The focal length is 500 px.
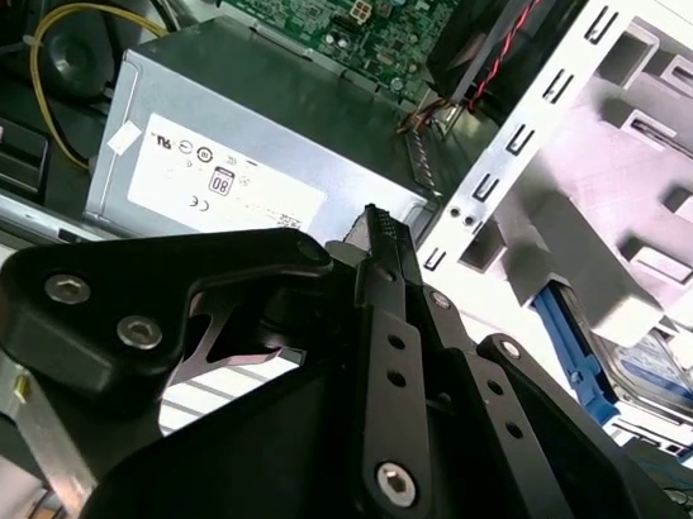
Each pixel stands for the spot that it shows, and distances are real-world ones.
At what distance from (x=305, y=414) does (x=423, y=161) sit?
0.20m

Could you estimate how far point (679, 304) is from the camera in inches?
16.85

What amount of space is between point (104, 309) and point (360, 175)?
0.15 meters

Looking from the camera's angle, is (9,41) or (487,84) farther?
(9,41)

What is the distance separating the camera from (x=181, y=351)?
7.5cm

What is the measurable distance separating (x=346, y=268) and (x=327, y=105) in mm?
162

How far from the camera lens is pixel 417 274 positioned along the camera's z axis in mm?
135

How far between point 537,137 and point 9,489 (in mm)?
456

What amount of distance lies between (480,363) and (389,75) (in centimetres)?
26.5

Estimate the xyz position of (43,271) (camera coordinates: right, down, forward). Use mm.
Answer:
(-46, 2, 75)

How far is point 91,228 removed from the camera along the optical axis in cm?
22.2

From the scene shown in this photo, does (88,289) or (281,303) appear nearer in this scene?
(88,289)

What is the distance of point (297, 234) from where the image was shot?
0.12 metres

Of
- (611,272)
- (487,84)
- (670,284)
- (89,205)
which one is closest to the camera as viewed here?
(487,84)

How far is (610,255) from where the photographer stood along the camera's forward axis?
0.29 meters

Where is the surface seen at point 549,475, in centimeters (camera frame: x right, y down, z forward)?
(3.1, 3.3, 7.5)

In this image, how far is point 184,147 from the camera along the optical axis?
0.683 ft

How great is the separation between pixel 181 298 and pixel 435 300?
0.210ft

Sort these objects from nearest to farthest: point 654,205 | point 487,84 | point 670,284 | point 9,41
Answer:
point 487,84
point 9,41
point 654,205
point 670,284

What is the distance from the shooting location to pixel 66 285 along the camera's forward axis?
7.5cm

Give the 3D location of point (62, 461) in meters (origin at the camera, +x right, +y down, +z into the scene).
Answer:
(-0.038, 0.027, 0.065)

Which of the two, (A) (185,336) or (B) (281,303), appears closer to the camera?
(A) (185,336)

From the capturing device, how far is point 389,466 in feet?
0.21
